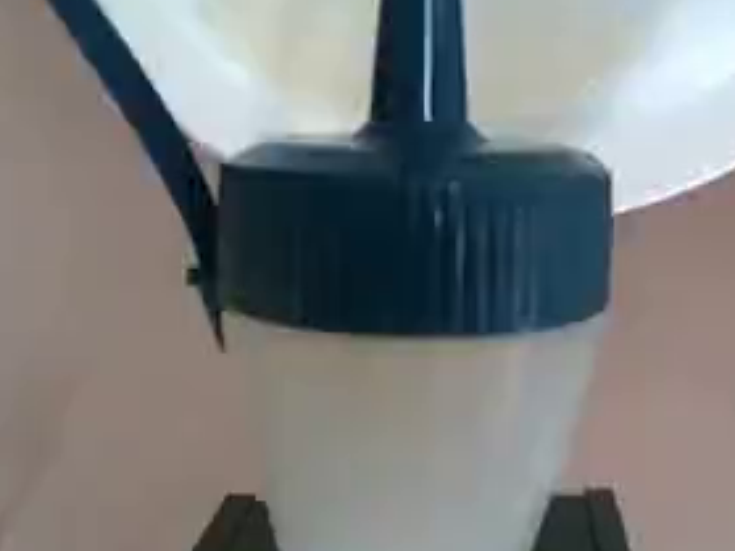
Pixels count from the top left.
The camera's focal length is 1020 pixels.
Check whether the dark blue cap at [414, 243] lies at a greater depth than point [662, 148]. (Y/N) N
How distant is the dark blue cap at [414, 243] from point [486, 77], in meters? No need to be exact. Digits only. 0.15
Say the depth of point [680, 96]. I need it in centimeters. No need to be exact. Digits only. 23
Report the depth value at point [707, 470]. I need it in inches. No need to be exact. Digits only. 15
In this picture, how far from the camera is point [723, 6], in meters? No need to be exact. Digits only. 0.22
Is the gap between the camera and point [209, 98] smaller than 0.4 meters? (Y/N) Y
